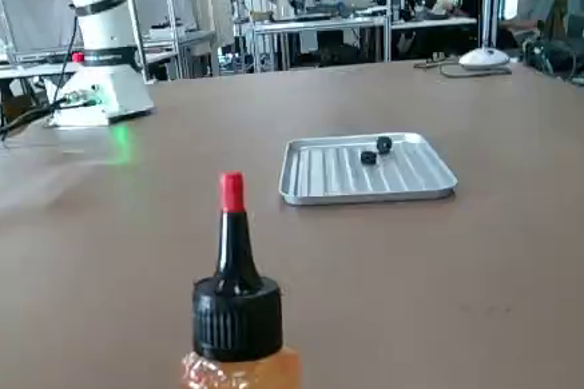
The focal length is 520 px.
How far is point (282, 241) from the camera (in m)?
0.493
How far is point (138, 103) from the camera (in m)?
1.154
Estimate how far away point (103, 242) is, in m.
0.524
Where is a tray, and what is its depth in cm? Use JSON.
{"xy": [325, 173], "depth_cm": 65.7}
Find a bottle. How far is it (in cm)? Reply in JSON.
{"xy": [239, 373], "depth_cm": 11.5}
